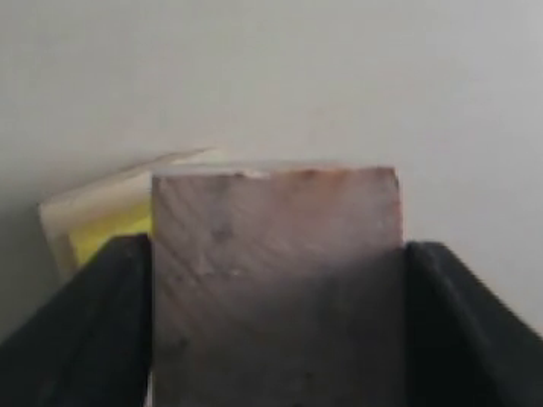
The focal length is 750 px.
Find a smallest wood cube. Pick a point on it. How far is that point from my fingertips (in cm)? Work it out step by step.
Where the fingertips would meet: at (287, 294), depth ≈ 12.0 cm
Smallest wood cube: at (282, 258), depth ≈ 11.1 cm
Forward = object depth - fingertip depth = 11.1 - 12.0 = -0.9 cm
Right of the fingertips ≈ -0.1 cm
Down from the fingertips ≈ -0.8 cm
Total distance = √(forward² + right² + down²) = √((-0.9)² + (-0.1)² + (-0.8)²) = 1.2 cm
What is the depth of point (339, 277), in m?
0.113
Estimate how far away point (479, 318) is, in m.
0.092
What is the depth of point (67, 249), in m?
0.302
